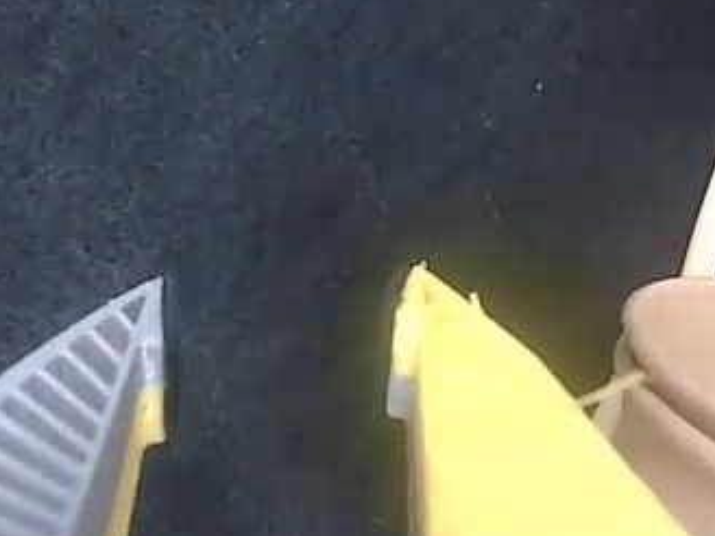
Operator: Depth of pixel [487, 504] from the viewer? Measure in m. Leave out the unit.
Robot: 0.094
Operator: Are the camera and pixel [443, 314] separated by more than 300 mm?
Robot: No
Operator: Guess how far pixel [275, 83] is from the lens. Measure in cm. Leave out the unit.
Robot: 16.4
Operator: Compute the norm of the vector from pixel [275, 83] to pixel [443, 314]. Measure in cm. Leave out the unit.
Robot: 5.7
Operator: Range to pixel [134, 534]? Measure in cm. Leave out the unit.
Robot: 17.4
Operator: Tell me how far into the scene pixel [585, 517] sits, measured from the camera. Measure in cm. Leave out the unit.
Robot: 9.3
